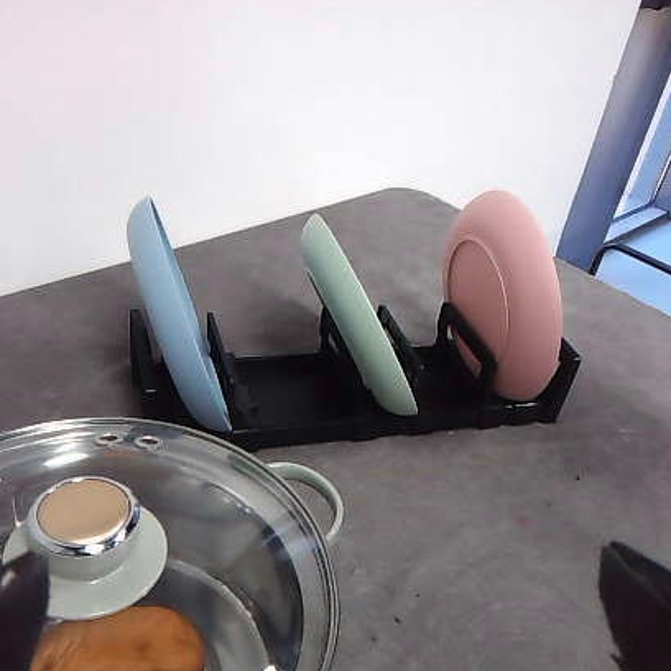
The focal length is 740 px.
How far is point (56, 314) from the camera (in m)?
0.788
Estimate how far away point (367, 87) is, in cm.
105.4
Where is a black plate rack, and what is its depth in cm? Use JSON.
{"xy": [308, 397], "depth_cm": 72.5}
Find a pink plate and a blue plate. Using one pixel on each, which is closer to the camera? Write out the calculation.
Pink plate: pixel (502, 282), depth ≈ 65.1 cm
Blue plate: pixel (161, 285), depth ≈ 54.0 cm
Comparison: 54.0 < 65.1
Closer to the camera: blue plate
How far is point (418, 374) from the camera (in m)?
0.686
